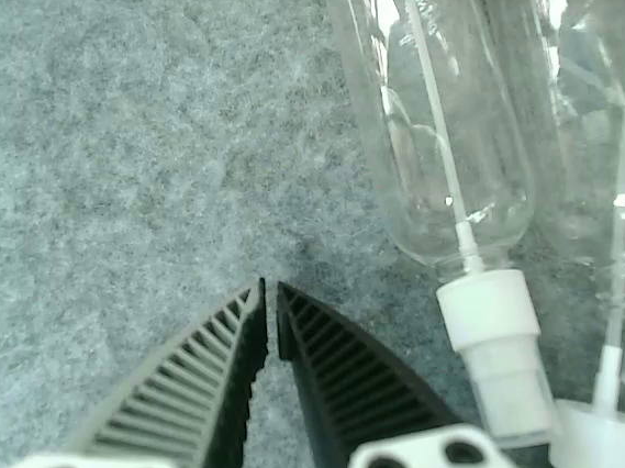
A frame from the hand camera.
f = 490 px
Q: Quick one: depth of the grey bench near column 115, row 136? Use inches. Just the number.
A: 6.9
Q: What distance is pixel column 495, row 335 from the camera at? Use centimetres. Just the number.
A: 12.1
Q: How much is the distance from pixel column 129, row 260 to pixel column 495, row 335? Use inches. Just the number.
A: 4.7
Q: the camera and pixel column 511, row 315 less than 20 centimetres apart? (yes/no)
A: yes
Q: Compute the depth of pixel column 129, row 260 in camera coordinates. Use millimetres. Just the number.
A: 169
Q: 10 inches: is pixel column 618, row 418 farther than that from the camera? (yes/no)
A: no
